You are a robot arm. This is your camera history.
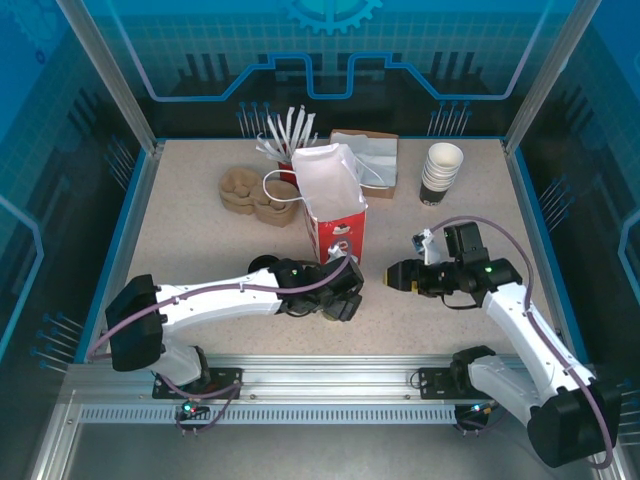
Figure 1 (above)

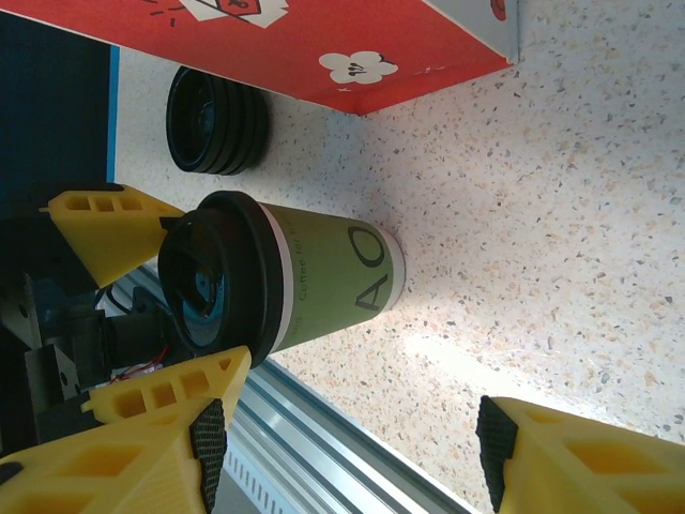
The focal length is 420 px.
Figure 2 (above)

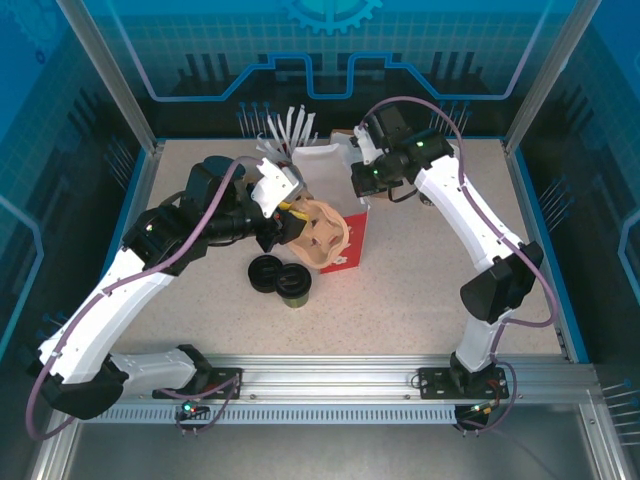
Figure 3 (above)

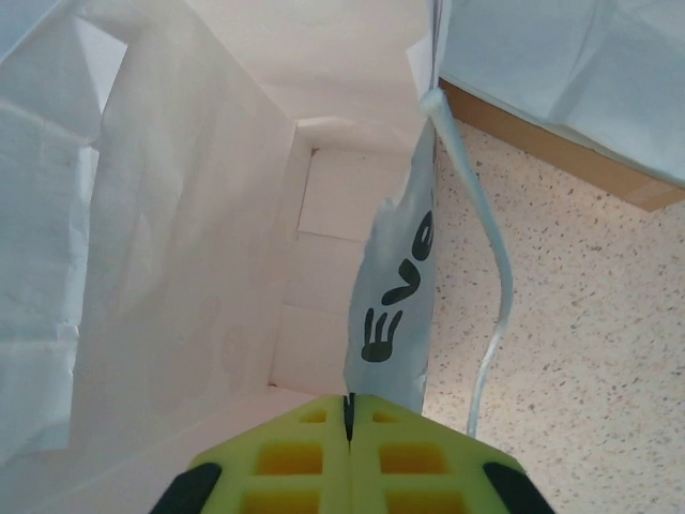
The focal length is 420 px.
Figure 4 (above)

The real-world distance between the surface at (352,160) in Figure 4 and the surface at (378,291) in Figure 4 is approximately twenty-seven centimetres.
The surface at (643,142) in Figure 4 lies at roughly twenty-seven centimetres from the camera.
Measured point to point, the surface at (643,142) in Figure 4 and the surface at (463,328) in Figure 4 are seventeen centimetres apart.
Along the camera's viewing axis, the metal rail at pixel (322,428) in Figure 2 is thirty-three centimetres out.
